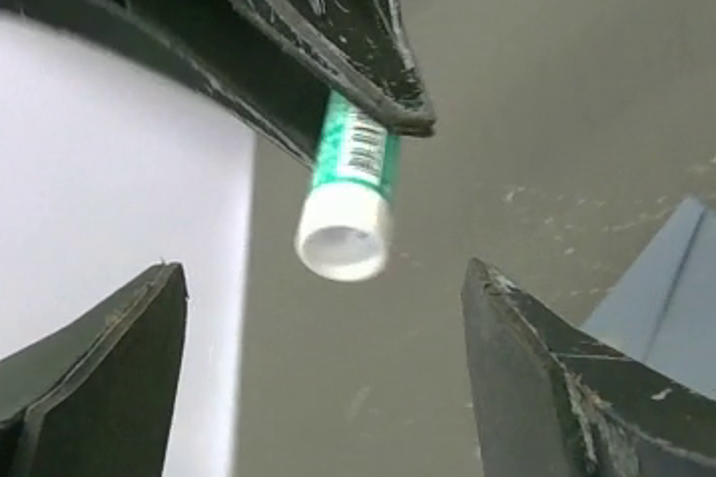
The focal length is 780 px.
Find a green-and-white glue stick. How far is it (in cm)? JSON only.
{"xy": [348, 214], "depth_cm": 16.2}
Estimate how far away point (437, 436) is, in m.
0.57
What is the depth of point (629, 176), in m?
0.52
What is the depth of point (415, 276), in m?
0.66
